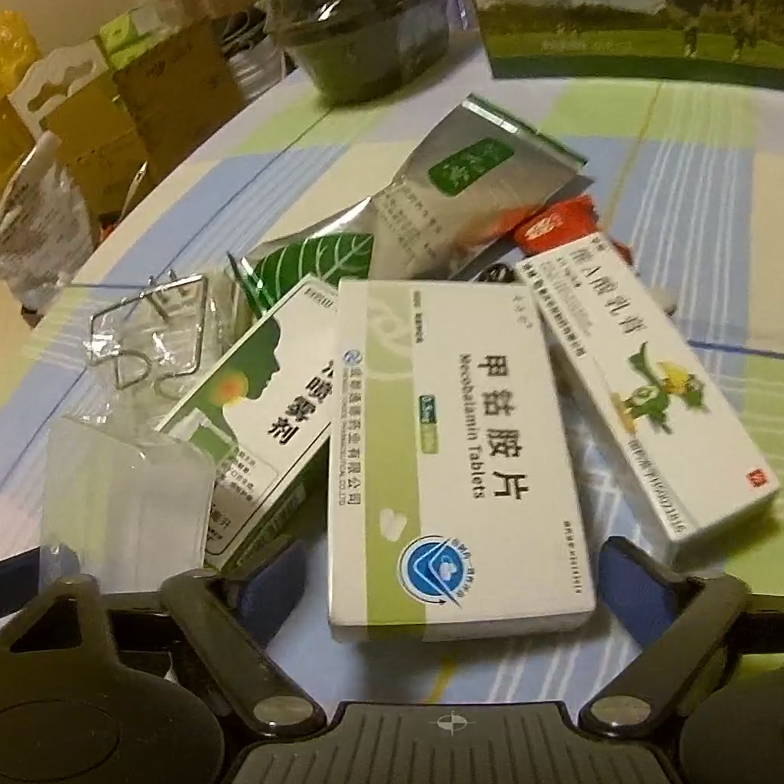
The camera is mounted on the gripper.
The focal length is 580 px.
### To tow the cardboard box @ x=689, y=470 further from the centre of the photo, which side of it should the rope be tied to, left or right?
Right

### Would the cardboard box @ x=689, y=470 mostly fit inside a crop of the image's left half?
No

